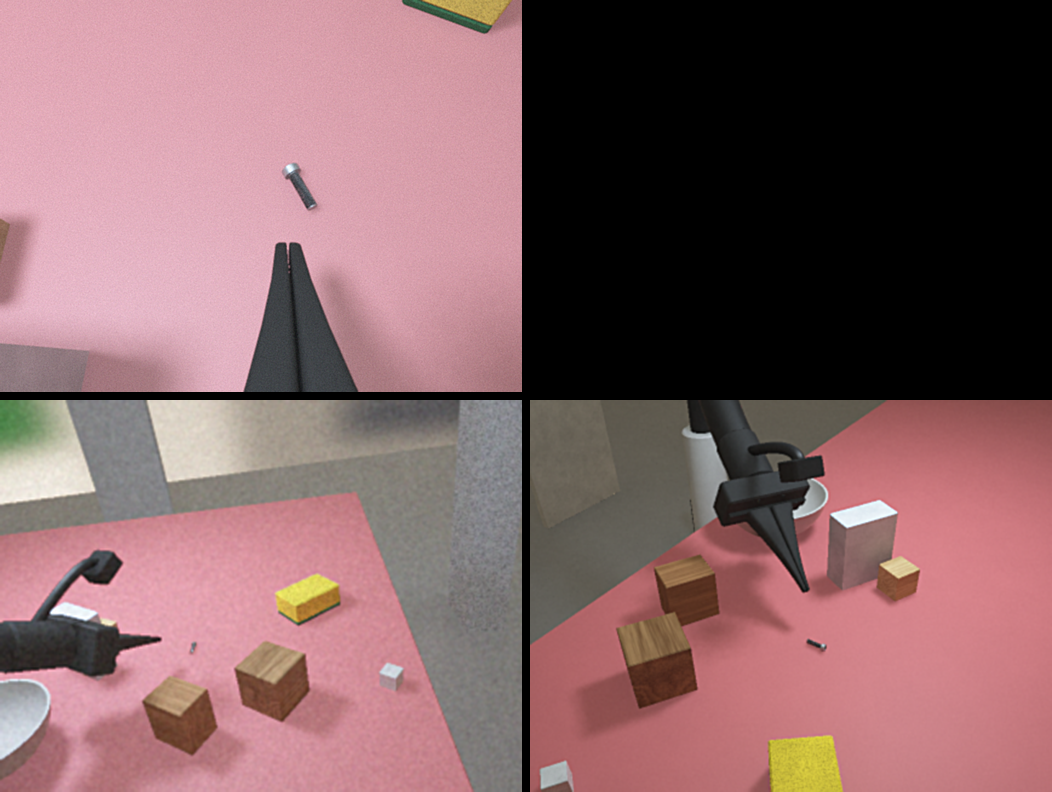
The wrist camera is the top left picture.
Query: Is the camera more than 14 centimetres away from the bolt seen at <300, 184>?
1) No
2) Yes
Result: 2
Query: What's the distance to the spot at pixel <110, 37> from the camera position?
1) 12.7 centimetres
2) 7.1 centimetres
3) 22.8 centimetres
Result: 3
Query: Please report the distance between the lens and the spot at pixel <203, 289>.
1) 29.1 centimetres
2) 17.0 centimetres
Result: 2
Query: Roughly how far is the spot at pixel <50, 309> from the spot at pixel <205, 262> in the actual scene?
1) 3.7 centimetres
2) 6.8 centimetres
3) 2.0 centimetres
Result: 2
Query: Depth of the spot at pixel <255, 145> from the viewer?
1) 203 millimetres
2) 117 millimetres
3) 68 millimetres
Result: 1
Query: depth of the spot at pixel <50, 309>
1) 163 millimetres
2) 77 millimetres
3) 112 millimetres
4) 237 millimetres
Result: 1
